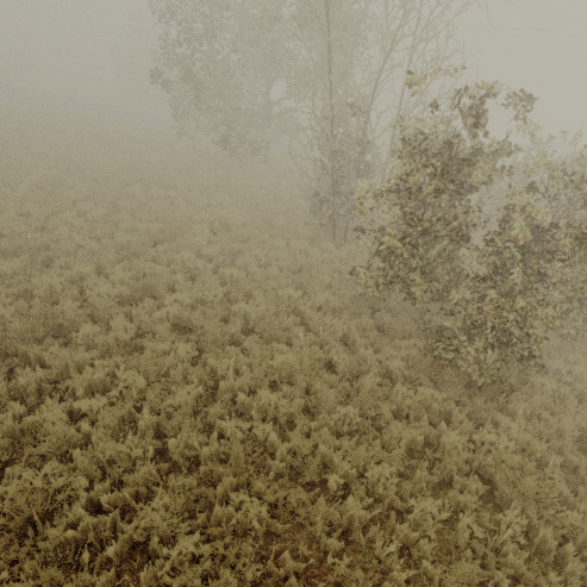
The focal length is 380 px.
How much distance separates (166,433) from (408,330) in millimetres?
5575

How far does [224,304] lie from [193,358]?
197cm

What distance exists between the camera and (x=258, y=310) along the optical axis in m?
8.35

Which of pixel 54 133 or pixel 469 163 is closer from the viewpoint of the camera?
pixel 469 163

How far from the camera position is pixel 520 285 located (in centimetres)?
646

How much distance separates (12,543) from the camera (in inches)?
177

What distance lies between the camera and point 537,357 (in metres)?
6.39

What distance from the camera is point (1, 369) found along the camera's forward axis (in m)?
6.32

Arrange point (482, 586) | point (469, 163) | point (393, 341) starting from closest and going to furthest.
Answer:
point (482, 586) → point (469, 163) → point (393, 341)

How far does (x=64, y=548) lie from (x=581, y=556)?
651 centimetres

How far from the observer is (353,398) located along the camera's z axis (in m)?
6.64

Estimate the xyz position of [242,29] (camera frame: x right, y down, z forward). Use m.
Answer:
(-2.24, -11.97, 18.29)

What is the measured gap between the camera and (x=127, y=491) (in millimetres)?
4915

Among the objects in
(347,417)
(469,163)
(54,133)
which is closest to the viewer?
(347,417)

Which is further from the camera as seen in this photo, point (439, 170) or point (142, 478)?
point (439, 170)

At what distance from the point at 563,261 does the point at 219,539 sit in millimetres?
6282

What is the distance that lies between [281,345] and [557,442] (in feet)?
17.4

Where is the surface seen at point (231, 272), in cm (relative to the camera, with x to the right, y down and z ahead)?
(-153, -51, 987)

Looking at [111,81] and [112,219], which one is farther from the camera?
[111,81]

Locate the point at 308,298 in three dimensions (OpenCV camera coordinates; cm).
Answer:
(43, 15, 983)

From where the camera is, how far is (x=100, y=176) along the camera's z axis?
53.5 feet

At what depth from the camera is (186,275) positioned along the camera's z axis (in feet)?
33.4
